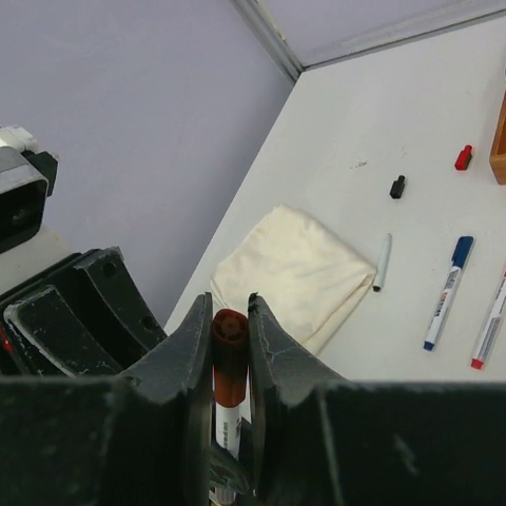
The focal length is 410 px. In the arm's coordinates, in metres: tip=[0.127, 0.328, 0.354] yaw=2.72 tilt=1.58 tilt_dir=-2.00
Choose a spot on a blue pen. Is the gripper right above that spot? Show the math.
Blue pen: pixel (463, 248)
Spot straight below the gripper: (487, 468)
Error right in the picture ≈ 0.055 m, after correcting for the viewing angle (in raw pixels, the point is left of the landing spot)
Error up in the picture ≈ 0.217 m
Picture right, in the arm's axes = (cos(yaw), sin(yaw)) = (cos(2.72), sin(2.72)) = (-0.912, 0.409)
Picture up, in the arm's axes = (-sin(yaw), cos(yaw)) = (-0.409, -0.912)
Move = error right × picture right + error up × picture up = 0.055 × (-0.912, 0.409) + 0.217 × (-0.409, -0.912) = (-0.139, -0.175) m
Target = tip + move = (0.127, 0.328) + (-0.139, -0.175) = (-0.012, 0.153) m
Distance to move = √((-0.139)² + (-0.175)²) = 0.223 m
Lined up (within 0.02 m)? 0.223 ≥ 0.02, so no
